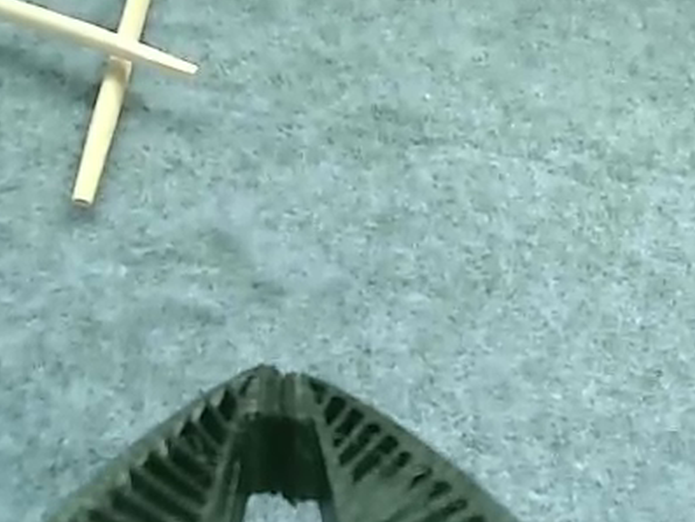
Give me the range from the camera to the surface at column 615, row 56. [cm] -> It's about 24.7cm away.
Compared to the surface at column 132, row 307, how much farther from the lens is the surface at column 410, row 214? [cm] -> Just about 2.8cm.
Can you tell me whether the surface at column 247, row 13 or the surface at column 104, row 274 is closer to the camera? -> the surface at column 104, row 274
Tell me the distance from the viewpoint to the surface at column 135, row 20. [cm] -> Looks like 20.4cm.
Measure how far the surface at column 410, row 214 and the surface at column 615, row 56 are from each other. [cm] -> About 9.3cm, straight-line.
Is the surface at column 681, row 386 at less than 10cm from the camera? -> no
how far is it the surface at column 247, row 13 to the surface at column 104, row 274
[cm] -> 8.6cm
